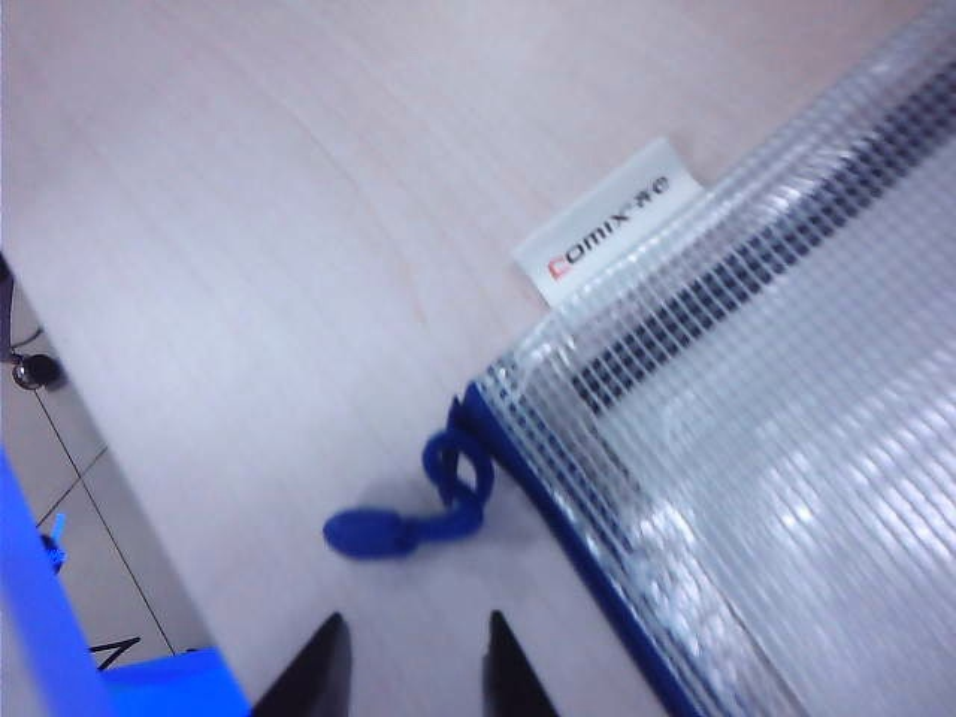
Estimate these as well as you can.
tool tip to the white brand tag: 10.0 cm
